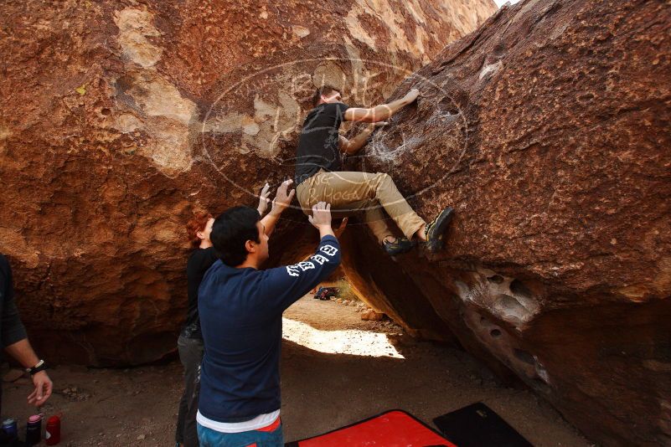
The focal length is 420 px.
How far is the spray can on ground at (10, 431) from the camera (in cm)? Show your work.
Opposite edges: (9, 418), (9, 440)
Actual size: about 14.1 cm
Size in the image = 440 - 418 = 22 px
Depth = focal length * actual size / size in the image = 420 * 14.1 / 22 = 269.2 cm
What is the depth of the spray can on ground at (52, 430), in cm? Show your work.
Opposite edges: (53, 415), (53, 445)
Actual size: about 20.2 cm
Size in the image = 445 - 415 = 30 px
Depth = focal length * actual size / size in the image = 420 * 20.2 / 30 = 282.8 cm
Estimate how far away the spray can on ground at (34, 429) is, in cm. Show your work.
Opposite edges: (34, 414), (33, 446)
Actual size: about 20.8 cm
Size in the image = sqrt((34 - 33)^2 + (446 - 414)^2) = 32 px
Depth = focal length * actual size / size in the image = 420 * 20.8 / 32 = 273.0 cm
